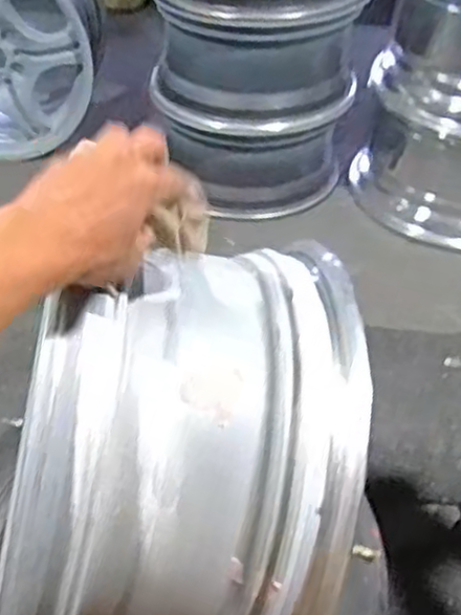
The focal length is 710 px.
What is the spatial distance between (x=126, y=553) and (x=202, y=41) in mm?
1217

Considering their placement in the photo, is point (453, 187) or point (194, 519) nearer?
point (194, 519)

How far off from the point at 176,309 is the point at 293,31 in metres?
1.036

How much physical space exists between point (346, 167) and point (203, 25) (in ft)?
1.485

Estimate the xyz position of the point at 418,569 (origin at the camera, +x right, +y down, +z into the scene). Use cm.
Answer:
(25.6, 36.4, 98.9)

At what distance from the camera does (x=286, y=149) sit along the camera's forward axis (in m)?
1.593

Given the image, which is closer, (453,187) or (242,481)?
(242,481)

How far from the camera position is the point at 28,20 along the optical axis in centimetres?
154.7

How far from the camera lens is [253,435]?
52.0 cm

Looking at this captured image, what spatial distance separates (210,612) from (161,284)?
262 mm

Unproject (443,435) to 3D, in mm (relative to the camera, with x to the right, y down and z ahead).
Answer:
(323, 203, 1139)

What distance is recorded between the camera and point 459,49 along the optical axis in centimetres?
141.4

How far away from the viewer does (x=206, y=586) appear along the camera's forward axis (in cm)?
51.4

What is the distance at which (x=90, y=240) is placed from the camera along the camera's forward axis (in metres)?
0.405

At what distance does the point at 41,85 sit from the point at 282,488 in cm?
138.0

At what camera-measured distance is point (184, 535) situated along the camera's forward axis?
1.658ft

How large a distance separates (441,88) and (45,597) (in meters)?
1.268

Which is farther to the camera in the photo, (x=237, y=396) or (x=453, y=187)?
(x=453, y=187)

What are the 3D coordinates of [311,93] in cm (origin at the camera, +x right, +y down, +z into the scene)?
(15.1, -41.7, 151.9)

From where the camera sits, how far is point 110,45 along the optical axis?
2.193m

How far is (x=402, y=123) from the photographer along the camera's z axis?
1.520 m
